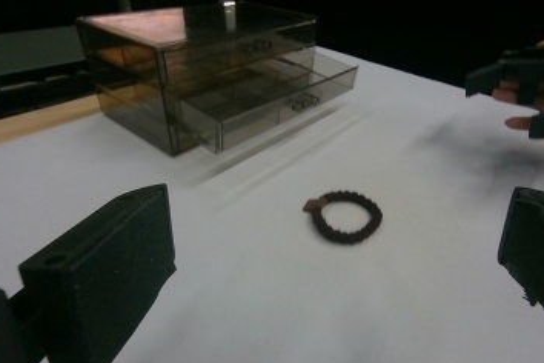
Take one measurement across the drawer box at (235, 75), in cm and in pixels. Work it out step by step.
Physical size ≈ 28.8 cm
Edges: (98, 90), (344, 64)
Apparent size = sqrt((344 - 98)^2 + (90 - 64)^2) = 247 px
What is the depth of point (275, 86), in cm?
40.8
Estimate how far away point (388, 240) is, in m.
0.27
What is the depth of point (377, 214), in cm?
28.6
